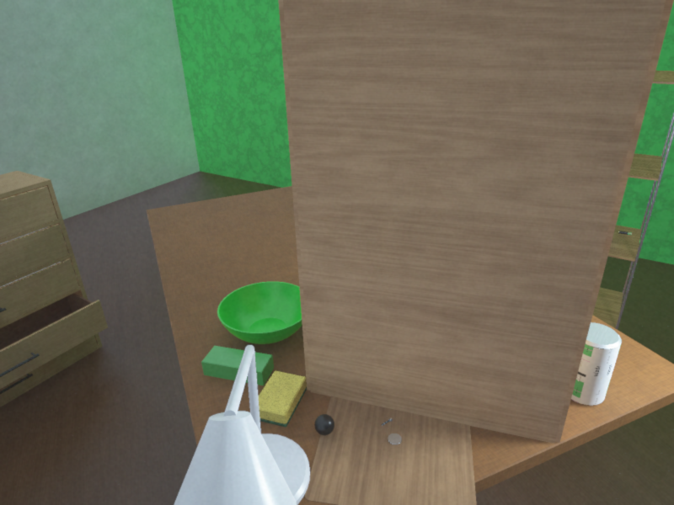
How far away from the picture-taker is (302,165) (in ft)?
2.081

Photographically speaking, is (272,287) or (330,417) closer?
(330,417)

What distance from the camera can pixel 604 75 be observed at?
486 millimetres

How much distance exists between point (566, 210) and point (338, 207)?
0.280m

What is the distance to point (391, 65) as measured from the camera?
54.5 cm

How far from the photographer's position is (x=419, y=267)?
0.648 meters

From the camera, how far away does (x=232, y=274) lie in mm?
1193

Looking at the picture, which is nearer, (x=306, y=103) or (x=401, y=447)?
(x=306, y=103)

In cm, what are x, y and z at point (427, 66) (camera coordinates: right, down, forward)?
(10.1, -20.7, 53.4)

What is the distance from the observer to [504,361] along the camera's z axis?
0.672 m

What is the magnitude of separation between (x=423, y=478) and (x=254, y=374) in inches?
10.80

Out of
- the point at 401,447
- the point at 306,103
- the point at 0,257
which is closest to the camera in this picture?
the point at 306,103

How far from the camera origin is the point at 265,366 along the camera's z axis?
834 millimetres

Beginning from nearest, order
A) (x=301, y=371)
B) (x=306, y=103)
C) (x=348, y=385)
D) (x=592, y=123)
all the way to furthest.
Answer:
(x=592, y=123), (x=306, y=103), (x=348, y=385), (x=301, y=371)

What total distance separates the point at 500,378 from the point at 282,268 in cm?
66.1

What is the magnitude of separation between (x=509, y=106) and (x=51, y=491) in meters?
1.851

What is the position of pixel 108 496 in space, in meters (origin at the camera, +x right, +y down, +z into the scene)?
(-0.759, 0.809, 1.586)

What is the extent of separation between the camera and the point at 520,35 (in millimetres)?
493

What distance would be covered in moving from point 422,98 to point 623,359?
0.649 meters

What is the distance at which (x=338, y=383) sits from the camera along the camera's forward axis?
2.587 ft

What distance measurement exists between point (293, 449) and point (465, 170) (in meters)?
0.455

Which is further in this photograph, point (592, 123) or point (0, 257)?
point (0, 257)

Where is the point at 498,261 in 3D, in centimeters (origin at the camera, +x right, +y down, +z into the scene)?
(20.6, 1.1, 60.9)
